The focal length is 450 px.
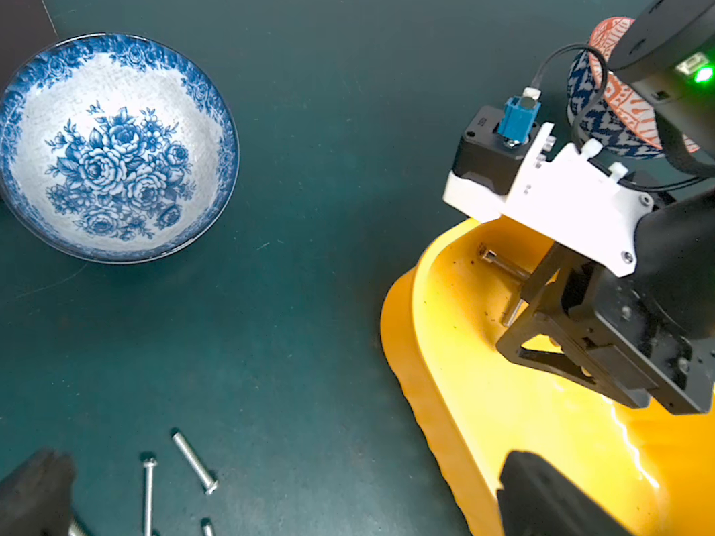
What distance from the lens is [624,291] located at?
222 millimetres

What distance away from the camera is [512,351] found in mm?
285

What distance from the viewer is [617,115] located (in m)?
0.356

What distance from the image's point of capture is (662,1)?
17.5 cm

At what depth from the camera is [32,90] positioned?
194mm

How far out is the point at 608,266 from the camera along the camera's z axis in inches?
8.61

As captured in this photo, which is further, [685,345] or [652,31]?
[685,345]

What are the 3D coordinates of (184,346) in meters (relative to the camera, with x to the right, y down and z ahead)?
(-0.097, 0.041, 0.244)

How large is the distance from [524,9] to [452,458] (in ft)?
1.261

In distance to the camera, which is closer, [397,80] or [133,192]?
[133,192]

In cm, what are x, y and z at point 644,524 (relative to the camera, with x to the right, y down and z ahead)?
(17.9, 15.1, 33.8)

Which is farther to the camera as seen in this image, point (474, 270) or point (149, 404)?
point (474, 270)

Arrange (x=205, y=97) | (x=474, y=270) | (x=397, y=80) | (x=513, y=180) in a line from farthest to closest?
(x=397, y=80) → (x=474, y=270) → (x=205, y=97) → (x=513, y=180)

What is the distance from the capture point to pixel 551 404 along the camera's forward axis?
332 millimetres

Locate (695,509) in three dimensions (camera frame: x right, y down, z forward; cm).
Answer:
(20.3, 13.7, 32.8)

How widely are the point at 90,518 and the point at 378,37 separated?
0.354 meters

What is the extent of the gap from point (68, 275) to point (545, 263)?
0.258m

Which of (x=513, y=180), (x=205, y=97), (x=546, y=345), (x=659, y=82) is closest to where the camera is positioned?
(x=659, y=82)

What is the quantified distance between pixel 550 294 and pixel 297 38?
0.777 feet

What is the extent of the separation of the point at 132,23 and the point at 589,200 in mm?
289

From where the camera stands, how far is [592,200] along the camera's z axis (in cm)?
21.8

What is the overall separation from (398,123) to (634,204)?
0.169 m

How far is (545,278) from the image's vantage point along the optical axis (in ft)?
0.855
